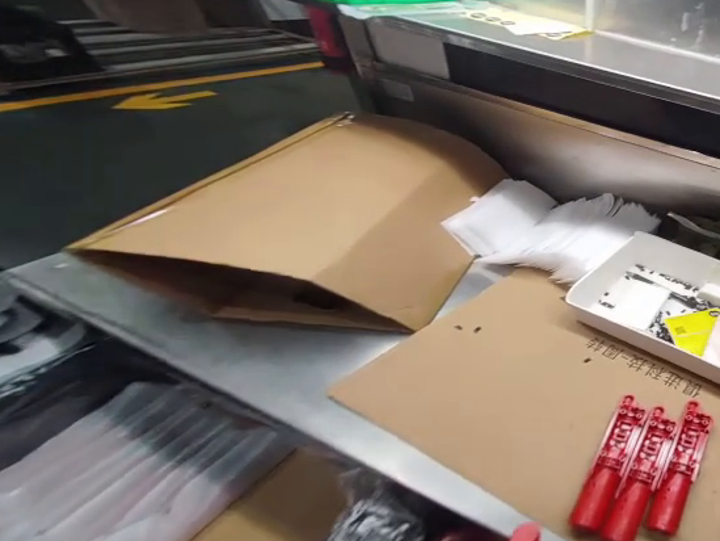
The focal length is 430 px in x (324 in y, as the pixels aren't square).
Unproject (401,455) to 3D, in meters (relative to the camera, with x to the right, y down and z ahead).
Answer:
(0.034, 0.253, 0.548)

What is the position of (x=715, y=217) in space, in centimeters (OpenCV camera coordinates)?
(48.4, -10.2, 55.4)

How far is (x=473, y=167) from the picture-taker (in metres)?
0.81

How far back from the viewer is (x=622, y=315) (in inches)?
22.08

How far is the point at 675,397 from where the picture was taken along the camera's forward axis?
0.46 m

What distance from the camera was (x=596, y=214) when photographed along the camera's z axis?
2.230ft

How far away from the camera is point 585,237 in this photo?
0.63 meters

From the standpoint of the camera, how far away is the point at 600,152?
66.0 centimetres

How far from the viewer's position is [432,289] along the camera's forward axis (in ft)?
2.25

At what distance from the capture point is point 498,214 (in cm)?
77.3

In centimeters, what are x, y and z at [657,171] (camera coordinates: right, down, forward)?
(39.4, -20.6, 59.2)

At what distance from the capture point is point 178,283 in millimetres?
816

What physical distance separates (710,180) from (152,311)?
768mm
